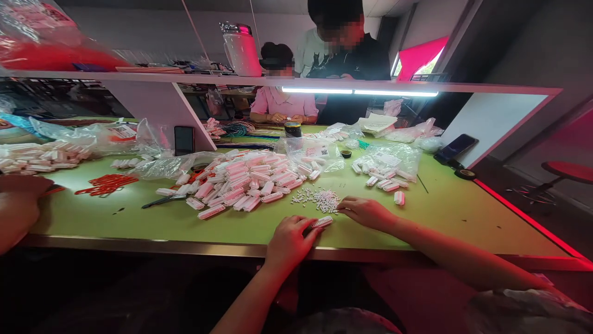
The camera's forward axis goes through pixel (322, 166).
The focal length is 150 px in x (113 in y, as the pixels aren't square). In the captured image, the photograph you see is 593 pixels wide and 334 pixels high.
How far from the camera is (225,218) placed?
0.383 m

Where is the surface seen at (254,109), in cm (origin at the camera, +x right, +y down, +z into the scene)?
(-48.2, -53.0, 106.5)

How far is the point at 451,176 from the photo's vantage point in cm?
56.8

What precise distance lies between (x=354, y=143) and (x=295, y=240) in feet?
1.913

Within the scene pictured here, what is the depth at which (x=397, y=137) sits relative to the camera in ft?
2.754

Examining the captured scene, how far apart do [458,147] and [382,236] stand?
88.3 cm

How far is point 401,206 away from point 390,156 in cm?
26.9

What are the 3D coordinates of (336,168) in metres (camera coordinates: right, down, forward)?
(0.048, 0.009, 0.538)

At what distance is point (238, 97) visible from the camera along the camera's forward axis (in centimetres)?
277.4

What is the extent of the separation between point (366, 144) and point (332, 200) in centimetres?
46.9

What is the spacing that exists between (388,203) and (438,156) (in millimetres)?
948

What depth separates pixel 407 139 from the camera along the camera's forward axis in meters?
0.824

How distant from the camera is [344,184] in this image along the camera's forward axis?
49.9 cm

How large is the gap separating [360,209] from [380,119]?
0.790 m

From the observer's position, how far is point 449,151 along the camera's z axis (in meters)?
0.928

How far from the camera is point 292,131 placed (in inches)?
22.86

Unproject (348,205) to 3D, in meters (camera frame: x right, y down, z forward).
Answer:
(0.058, 0.118, 0.338)

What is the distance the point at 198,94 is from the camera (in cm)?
202.8
